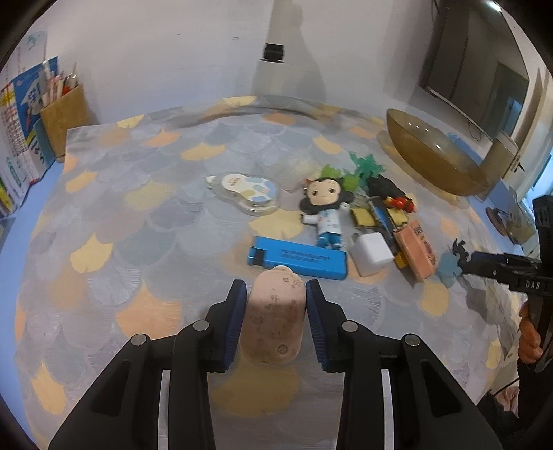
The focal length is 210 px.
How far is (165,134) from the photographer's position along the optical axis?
0.908 feet

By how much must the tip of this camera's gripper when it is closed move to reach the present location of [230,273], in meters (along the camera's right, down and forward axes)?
(-0.033, -0.002, 0.028)

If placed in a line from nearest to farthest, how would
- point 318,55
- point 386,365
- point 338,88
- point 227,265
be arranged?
point 386,365
point 227,265
point 318,55
point 338,88

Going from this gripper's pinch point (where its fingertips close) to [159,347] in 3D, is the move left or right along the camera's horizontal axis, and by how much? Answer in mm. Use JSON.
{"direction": "left", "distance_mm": 44}

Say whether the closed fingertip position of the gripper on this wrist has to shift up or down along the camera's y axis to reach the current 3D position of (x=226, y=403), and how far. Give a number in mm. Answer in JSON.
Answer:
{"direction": "down", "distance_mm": 73}

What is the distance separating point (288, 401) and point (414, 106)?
72.8 cm

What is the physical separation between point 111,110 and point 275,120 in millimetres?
331

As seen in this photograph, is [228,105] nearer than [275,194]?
No

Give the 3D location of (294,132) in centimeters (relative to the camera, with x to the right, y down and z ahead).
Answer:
(3.2, -15.0, 29.7)

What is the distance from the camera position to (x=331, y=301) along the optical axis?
155 millimetres

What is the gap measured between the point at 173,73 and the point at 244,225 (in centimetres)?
33.7

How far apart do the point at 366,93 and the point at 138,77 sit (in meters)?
0.507

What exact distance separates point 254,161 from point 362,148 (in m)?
0.209

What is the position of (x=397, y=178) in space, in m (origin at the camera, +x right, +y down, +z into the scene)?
(0.198, -0.085, 0.294)

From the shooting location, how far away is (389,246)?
7.48 inches

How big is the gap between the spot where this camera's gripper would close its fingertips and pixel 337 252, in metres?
0.069

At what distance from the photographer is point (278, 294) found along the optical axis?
11.2 centimetres

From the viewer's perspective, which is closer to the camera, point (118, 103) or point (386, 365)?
point (386, 365)

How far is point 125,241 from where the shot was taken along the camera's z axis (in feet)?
0.519

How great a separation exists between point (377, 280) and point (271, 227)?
10.8 centimetres

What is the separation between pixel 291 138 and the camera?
0.283 metres

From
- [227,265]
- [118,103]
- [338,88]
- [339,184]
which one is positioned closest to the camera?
[227,265]

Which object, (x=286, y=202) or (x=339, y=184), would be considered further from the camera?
(x=286, y=202)

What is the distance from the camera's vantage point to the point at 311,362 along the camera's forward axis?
124mm

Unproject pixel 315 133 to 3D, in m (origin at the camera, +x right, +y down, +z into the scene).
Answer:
(0.066, -0.158, 0.315)

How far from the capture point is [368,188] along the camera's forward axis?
251 millimetres

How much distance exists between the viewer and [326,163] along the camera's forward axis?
0.278 metres
